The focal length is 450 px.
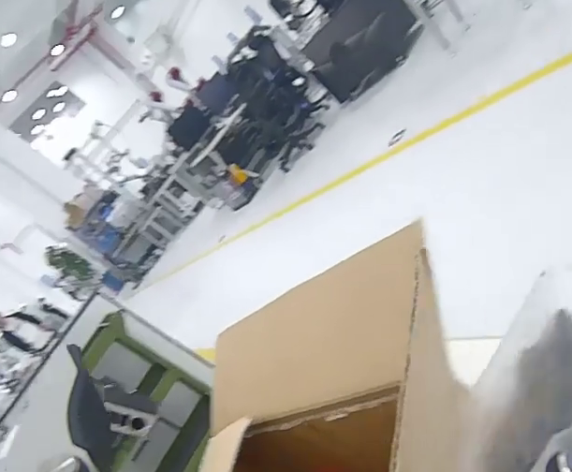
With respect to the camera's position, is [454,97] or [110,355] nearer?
[110,355]

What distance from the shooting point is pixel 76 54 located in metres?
6.89

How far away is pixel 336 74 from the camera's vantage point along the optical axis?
4216 millimetres

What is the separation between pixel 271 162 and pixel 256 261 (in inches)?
70.31

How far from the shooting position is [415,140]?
105.65 inches

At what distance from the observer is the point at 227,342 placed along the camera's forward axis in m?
0.49

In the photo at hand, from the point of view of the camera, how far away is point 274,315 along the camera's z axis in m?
0.44

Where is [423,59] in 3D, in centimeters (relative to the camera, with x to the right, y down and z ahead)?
(100.8, -130.3, 349.1)

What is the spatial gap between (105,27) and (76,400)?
25.418ft

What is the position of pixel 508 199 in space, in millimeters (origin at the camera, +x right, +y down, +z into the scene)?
(819, -143, 1642)

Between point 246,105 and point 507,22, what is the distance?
2.47m

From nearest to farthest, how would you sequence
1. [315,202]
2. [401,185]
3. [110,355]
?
[110,355], [401,185], [315,202]

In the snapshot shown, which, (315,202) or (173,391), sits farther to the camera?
(315,202)

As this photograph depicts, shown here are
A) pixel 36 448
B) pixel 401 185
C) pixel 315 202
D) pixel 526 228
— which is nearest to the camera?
pixel 36 448

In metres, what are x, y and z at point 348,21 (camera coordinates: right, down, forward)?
(0.502, -1.742, 3.943)

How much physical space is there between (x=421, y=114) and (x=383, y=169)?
1.396 ft

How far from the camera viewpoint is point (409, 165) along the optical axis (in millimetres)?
2514

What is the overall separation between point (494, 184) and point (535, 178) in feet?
0.62

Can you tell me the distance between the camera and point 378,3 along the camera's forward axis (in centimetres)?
379.6

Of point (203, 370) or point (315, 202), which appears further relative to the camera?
point (315, 202)

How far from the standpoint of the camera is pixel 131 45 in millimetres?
6800

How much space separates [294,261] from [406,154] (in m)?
0.94

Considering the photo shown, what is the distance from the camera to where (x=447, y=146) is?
229.8 cm
